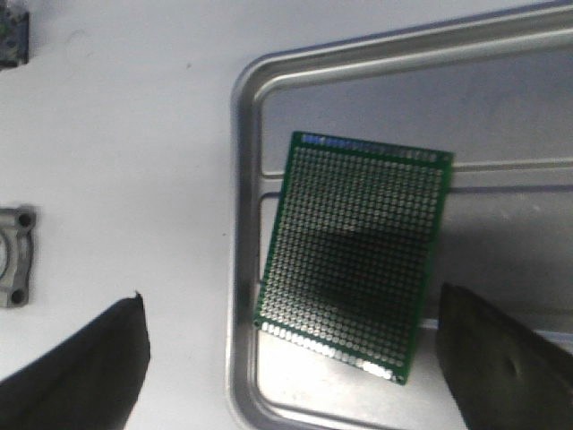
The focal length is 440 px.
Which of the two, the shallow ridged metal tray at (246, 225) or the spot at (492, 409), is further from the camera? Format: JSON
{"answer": "shallow ridged metal tray at (246, 225)"}
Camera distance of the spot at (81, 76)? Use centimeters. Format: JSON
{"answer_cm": 23.5}
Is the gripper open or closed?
It's open.
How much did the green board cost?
Can't tell from the photo.
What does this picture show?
A green perforated circuit board lies in a shallow grey metal tray on a pale surface, with dark gripper fingers at the bottom and parts of two other objects at the left edge.
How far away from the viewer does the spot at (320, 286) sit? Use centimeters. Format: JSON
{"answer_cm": 16.4}
